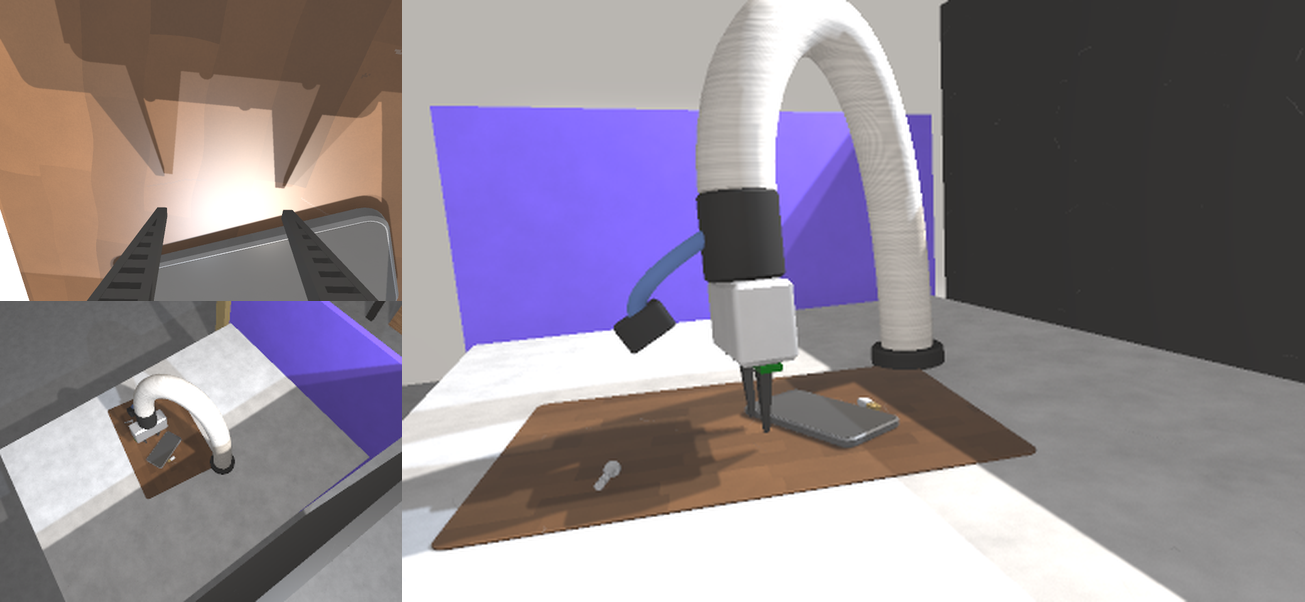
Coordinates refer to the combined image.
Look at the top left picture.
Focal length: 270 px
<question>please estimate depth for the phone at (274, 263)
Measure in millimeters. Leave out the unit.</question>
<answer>130</answer>
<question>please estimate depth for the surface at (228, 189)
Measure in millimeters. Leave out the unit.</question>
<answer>120</answer>
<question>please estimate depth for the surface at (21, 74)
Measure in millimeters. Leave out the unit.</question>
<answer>100</answer>
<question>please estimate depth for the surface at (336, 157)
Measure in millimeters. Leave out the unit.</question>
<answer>108</answer>
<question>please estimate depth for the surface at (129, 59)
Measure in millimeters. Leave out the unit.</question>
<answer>95</answer>
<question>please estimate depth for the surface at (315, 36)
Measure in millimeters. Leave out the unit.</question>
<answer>86</answer>
